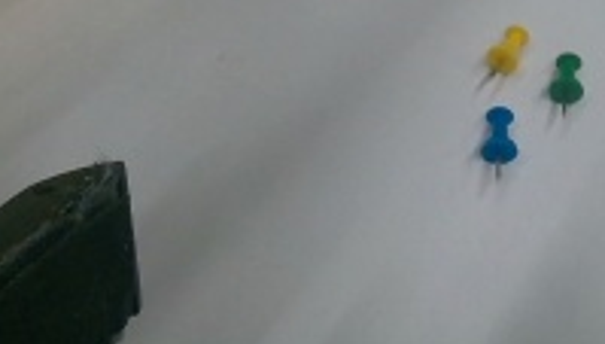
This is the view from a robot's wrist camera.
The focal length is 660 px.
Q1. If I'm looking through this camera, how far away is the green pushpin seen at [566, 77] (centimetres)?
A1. 16.1

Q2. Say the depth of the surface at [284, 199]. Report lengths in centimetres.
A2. 15.4

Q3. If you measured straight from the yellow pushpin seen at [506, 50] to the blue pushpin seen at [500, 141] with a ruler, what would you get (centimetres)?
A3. 3.0

